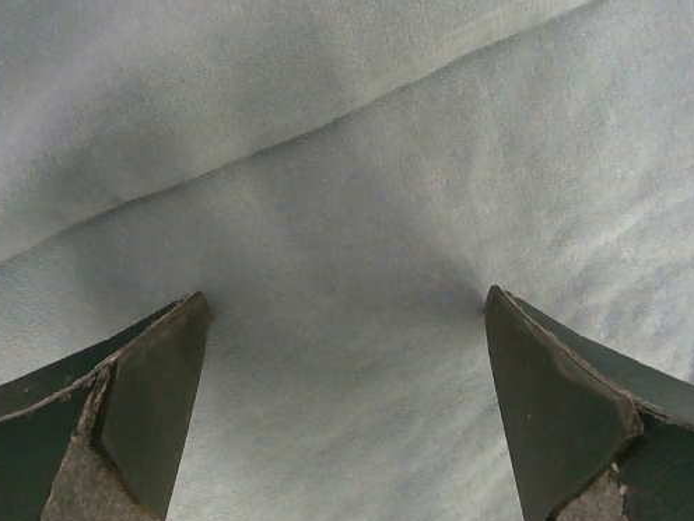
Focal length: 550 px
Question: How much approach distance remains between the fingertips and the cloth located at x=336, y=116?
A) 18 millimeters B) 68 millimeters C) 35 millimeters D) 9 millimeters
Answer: C

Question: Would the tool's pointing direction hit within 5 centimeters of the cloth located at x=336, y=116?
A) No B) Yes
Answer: B

